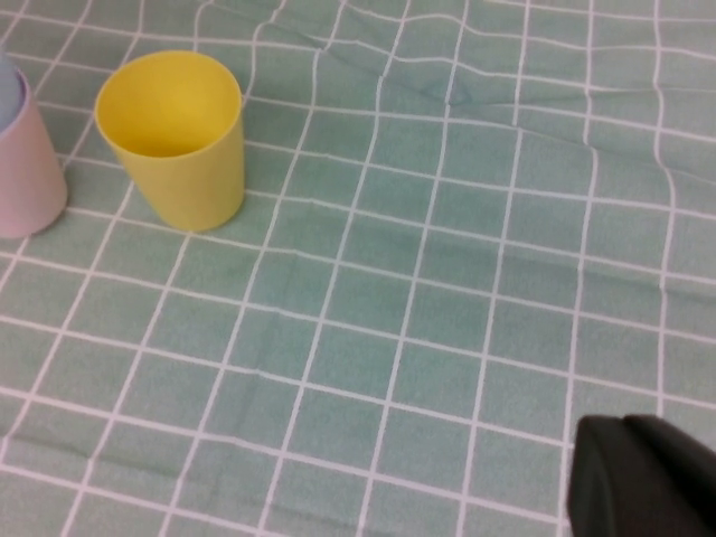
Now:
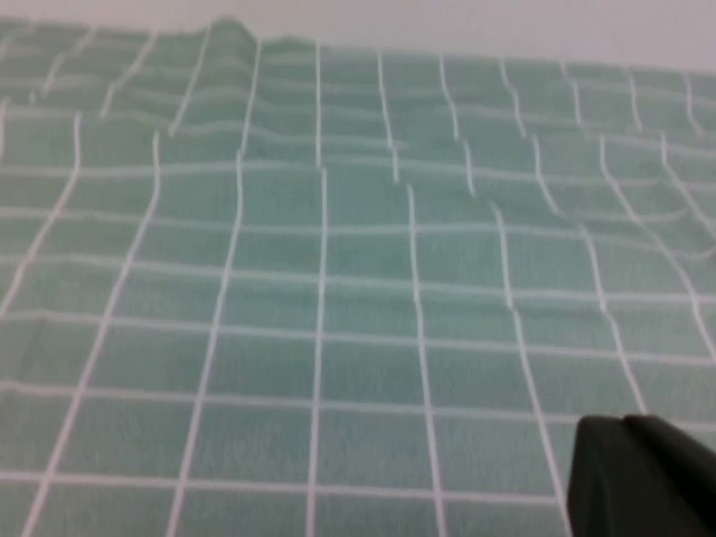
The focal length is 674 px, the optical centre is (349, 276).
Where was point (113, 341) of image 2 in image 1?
[342, 281]
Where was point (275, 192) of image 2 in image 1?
[474, 148]
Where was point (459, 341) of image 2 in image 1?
[608, 316]
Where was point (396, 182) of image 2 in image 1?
[585, 145]
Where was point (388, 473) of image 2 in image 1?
[531, 420]
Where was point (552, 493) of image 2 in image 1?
hidden
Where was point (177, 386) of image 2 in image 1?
[385, 325]
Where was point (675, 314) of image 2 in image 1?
out of view
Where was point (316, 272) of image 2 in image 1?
[498, 235]
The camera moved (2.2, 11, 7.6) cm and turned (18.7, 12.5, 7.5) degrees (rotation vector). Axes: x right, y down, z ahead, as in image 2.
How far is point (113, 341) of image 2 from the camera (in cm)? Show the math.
Same point in image 1: (342, 281)
Lens distortion: small
With the camera's turn undone = (342, 281) rotated by (-18.7, -12.5, -7.5) degrees = (203, 525)
Disparity in y = 525 − 341 = 184 px
Pixels from centre = 525 − 276 = 249 px
Depth = (focal length × move down − pixels from centre × move ahead) ÷ disparity = (674 × 11 − 249 × 7.6) ÷ 184 = (7414 − 1892.4) ÷ 184 = 5521.6 ÷ 184 = 30.0 cm
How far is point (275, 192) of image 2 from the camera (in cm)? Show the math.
Same point in image 1: (474, 148)
Lens distortion: small
With the camera's turn undone = (474, 148) rotated by (-18.7, -12.5, -7.5) degrees = (321, 365)
Disparity in y = 365 − 192 = 173 px
Pixels from centre = 365 − 276 = 89 px
Depth = (focal length × move down − pixels from centre × move ahead) ÷ disparity = (674 × 11 − 89 × 7.6) ÷ 173 = (7414 − 676.4) ÷ 173 = 6737.6 ÷ 173 = 38.9 cm
